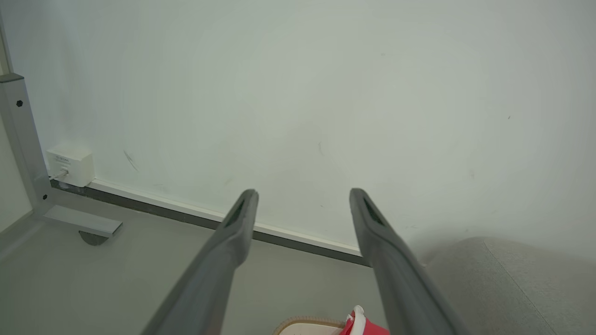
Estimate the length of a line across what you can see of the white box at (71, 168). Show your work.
Actual size ≈ 10.7 cm
Edges: (68, 144), (73, 184)
Size in pixels = √((73 − 68)² + (184 − 144)²) = 40 px
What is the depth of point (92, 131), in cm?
56.5
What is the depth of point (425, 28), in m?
0.448
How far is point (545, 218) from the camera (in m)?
0.697
